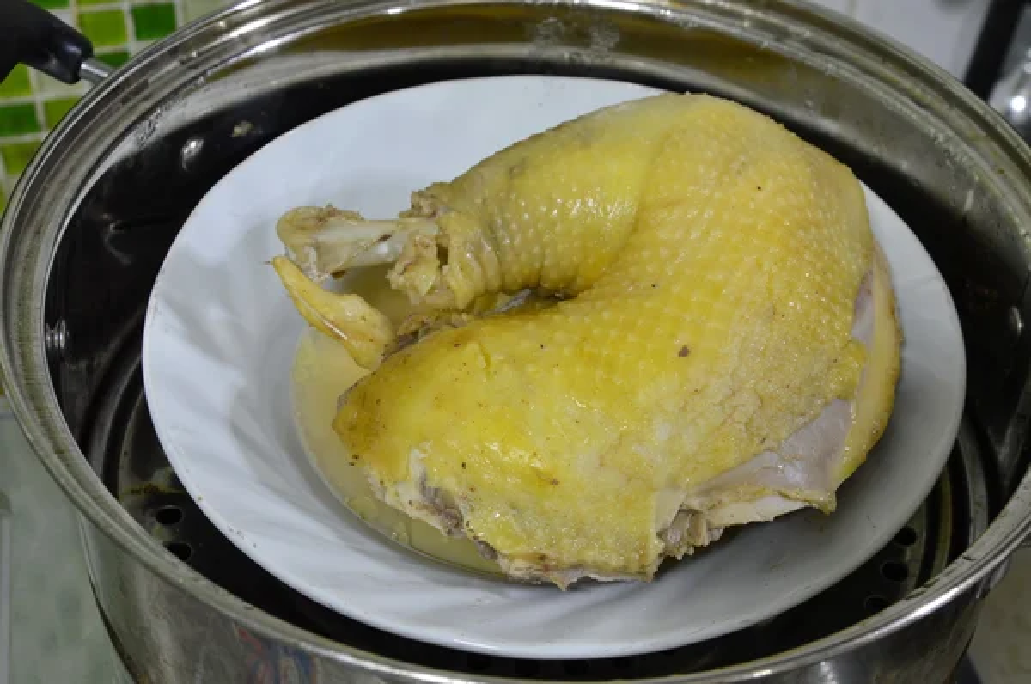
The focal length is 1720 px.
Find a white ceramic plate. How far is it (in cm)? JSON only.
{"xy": [384, 578], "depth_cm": 45.1}
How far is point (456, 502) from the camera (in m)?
0.444
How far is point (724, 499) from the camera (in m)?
0.453
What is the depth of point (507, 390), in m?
0.443
